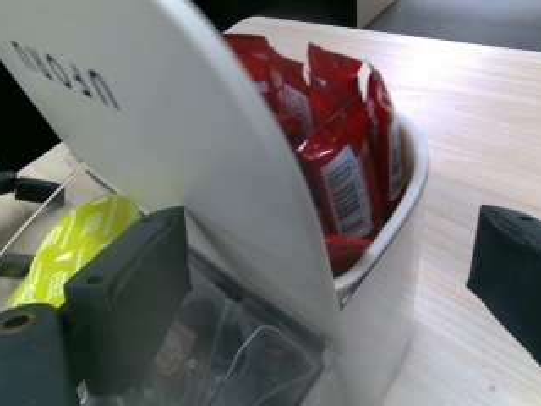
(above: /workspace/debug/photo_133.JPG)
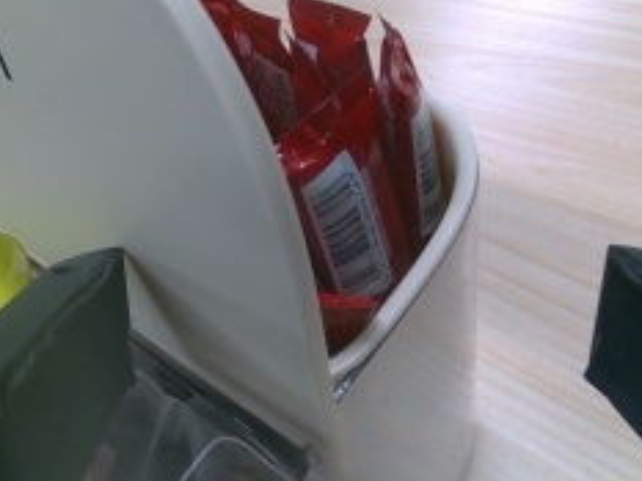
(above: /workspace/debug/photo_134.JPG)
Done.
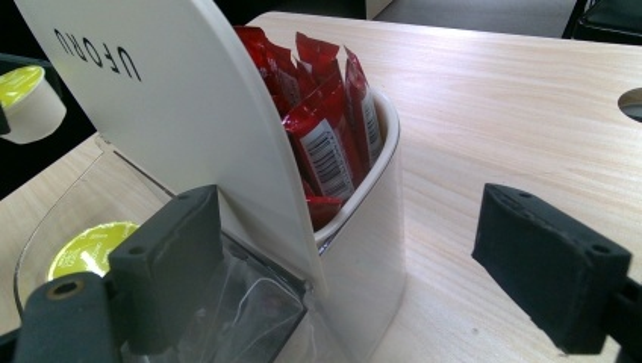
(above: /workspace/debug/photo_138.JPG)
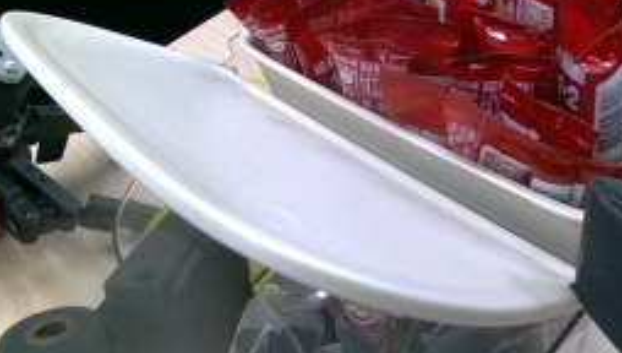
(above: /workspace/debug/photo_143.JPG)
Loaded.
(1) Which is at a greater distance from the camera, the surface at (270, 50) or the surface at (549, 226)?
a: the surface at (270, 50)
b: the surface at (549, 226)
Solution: a
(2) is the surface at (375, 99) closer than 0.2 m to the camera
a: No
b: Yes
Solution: b
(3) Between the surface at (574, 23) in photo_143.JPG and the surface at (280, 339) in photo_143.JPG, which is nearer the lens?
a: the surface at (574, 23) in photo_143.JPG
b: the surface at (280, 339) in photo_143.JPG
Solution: a
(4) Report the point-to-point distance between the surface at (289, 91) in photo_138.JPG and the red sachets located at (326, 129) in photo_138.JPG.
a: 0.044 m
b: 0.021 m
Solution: a
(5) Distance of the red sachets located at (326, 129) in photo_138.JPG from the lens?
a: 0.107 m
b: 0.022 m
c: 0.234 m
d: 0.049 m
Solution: a
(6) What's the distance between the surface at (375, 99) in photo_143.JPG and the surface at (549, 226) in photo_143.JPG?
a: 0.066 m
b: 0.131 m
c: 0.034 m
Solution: a
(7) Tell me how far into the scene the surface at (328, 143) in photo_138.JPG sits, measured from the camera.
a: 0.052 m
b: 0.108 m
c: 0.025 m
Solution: b
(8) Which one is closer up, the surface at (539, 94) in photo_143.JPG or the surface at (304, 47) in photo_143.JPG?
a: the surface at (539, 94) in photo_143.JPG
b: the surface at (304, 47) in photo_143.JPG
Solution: a
